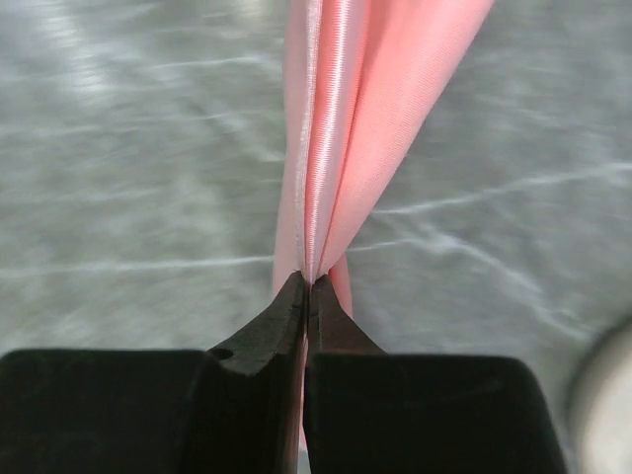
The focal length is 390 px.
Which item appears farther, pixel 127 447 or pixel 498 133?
pixel 498 133

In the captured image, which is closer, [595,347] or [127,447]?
[127,447]

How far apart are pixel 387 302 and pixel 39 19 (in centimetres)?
23.1

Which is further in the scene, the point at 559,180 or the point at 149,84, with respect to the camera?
the point at 559,180

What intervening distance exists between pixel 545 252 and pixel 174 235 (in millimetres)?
231

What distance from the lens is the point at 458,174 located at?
8.86 inches

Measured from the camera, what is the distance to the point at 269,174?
0.210 m

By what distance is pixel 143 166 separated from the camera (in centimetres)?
20.0

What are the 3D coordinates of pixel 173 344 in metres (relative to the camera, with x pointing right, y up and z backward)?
(-0.092, -0.067, -0.236)

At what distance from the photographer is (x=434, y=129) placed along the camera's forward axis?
21.4cm

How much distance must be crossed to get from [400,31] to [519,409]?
128mm

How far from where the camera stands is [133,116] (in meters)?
0.191

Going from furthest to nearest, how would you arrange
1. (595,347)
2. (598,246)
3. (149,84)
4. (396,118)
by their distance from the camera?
(595,347) > (598,246) > (149,84) > (396,118)

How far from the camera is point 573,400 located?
0.290 m

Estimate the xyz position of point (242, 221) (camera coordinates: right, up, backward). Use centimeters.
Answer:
(-4.5, 0.7, -21.7)

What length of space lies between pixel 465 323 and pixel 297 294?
18.2cm

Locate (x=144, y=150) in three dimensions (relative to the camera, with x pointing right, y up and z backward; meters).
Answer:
(-0.091, 0.043, -0.197)

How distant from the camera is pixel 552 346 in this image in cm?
27.9

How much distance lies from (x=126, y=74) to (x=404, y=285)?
19.1 centimetres

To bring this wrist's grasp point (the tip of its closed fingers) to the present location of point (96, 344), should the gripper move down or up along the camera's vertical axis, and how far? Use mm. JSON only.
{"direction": "down", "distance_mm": 47}

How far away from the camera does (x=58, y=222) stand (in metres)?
0.203

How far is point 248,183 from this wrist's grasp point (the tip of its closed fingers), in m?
0.084

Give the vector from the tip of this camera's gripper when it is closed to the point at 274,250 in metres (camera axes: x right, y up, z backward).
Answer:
(-0.023, 0.010, -0.076)

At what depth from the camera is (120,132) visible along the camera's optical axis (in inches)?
7.59

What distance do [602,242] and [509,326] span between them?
3.24 inches

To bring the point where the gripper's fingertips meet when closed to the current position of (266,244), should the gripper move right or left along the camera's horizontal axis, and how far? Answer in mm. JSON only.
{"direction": "left", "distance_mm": 28}

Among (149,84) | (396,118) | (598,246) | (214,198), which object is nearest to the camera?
(396,118)
